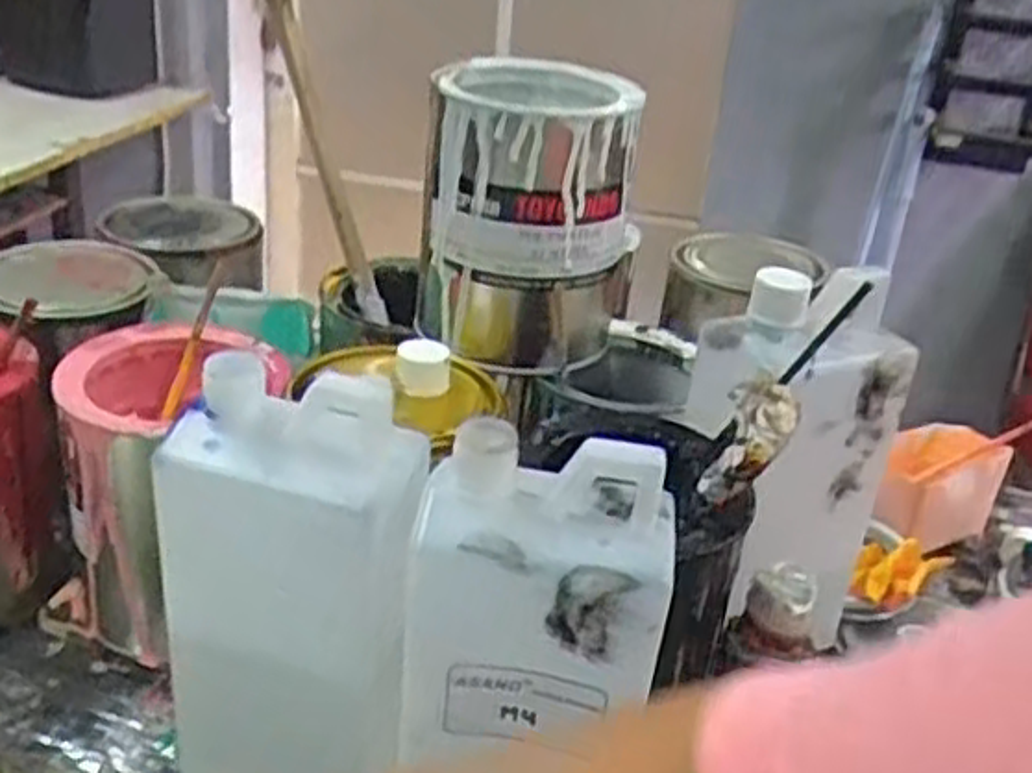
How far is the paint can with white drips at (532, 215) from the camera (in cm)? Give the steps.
Opposite edges: (530, 58), (530, 371)
Physical size ~ 16.8 cm
Apparent size = 371 - 58 = 313 px
Focal length ~ 1100 px
Distance from the camera = focal length * physical size / apparent size = 1100 * 16.8 / 313 = 59.0 cm
